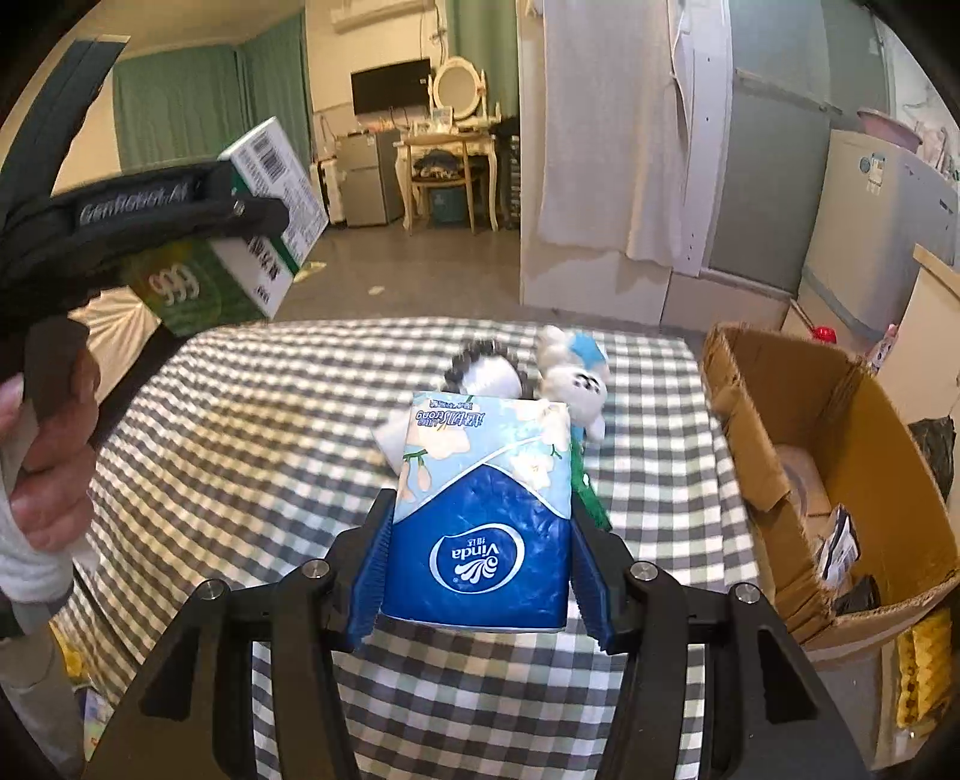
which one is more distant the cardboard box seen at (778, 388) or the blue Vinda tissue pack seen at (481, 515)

The cardboard box is more distant.

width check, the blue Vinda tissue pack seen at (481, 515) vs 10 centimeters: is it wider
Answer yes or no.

No.

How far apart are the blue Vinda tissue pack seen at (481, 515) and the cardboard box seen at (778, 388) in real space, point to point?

I get 37.3 centimeters.

